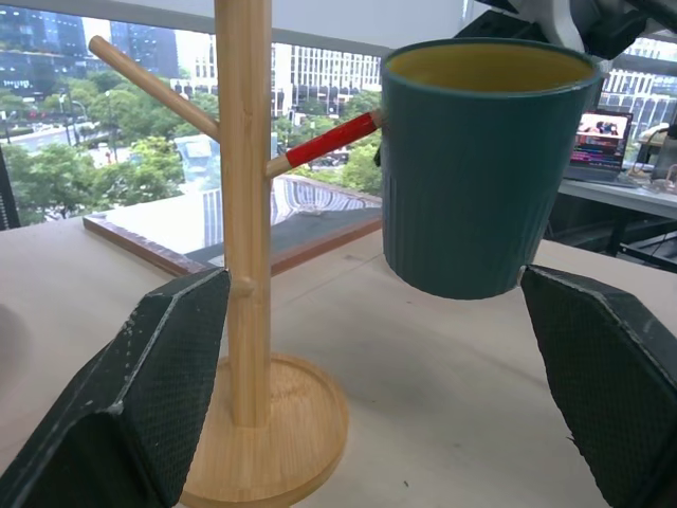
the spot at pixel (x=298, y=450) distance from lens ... 23.9 cm.
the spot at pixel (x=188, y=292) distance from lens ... 7.6 cm.
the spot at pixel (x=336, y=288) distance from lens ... 44.8 cm.
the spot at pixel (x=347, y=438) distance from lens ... 25.8 cm.
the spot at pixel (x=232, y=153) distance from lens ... 18.2 cm.
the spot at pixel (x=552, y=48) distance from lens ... 16.9 cm.
